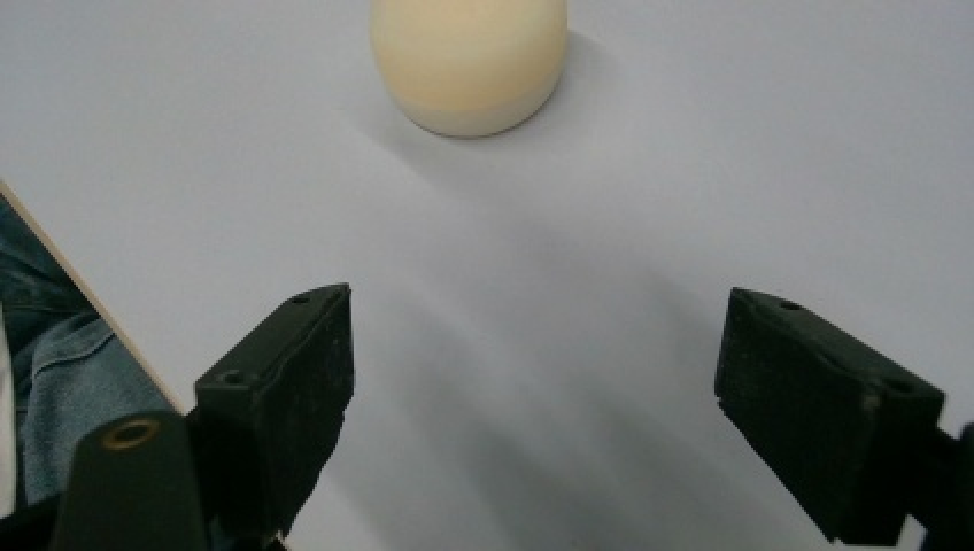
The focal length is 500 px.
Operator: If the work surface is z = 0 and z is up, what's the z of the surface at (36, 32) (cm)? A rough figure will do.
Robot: Approx. 0 cm.
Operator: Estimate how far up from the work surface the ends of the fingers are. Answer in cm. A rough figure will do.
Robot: Approx. 3 cm.
